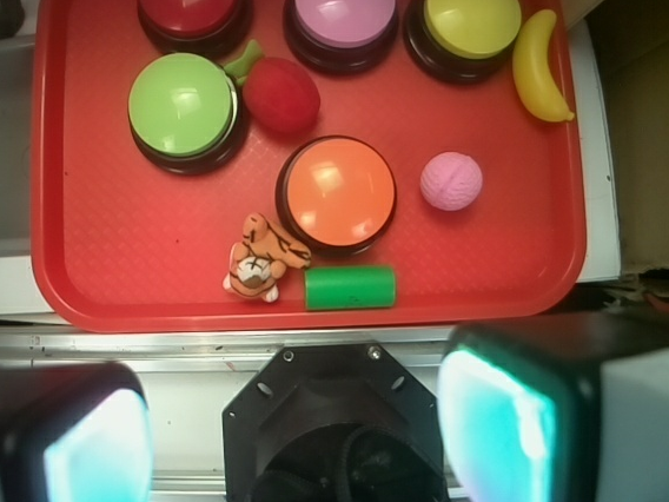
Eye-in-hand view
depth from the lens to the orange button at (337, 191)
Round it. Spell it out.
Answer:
twenty-six centimetres
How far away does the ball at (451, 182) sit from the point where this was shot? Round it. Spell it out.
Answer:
twenty-six centimetres
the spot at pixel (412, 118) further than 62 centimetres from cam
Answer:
nope
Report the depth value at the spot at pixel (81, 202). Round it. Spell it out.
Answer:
twenty-seven centimetres
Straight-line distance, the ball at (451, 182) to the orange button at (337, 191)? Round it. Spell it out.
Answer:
eight centimetres
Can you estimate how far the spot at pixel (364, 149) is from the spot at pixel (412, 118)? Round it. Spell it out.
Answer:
six centimetres
